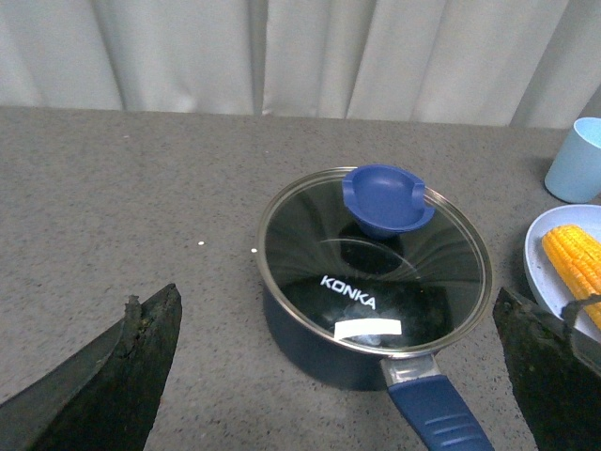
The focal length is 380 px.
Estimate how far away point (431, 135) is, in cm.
54.5
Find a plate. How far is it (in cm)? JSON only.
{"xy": [554, 293], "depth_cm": 35.1}
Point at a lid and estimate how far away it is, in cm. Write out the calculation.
Pixel: (351, 282)
Endpoints: (258, 234), (489, 293)
Apparent span = √((489 - 258)² + (293 - 234)²) = 238 px
Actual span ≈ 16.4 cm
Depth = focal length · actual span / apparent span = 380 · 16.4 / 238 = 26.2 cm
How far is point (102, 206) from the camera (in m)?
0.395
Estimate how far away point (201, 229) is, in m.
0.382
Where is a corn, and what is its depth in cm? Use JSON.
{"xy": [573, 251], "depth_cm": 34.4}
